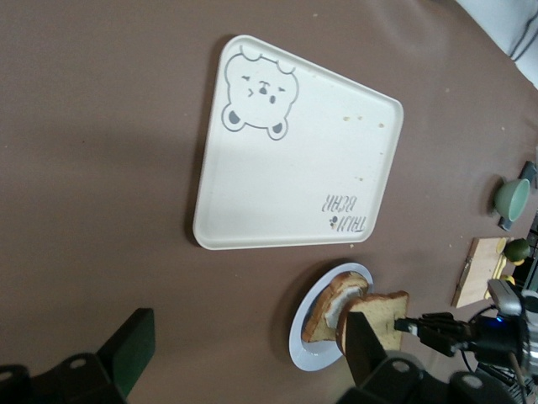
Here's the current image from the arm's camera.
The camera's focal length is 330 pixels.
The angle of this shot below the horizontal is 50°.
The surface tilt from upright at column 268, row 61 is 89°.
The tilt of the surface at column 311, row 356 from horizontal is 16°.
